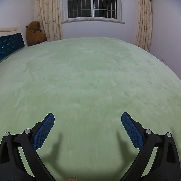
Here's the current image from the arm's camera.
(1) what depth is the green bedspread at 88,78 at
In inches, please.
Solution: 10.8 inches.
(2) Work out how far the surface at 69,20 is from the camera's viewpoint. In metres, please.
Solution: 1.479 metres.
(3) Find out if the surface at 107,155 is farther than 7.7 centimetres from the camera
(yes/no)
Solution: Yes.
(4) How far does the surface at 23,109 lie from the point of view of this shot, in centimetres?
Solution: 17.4 centimetres.
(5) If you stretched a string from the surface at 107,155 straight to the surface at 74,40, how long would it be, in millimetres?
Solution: 1207 millimetres.
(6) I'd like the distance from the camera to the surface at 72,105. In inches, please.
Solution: 7.5 inches.
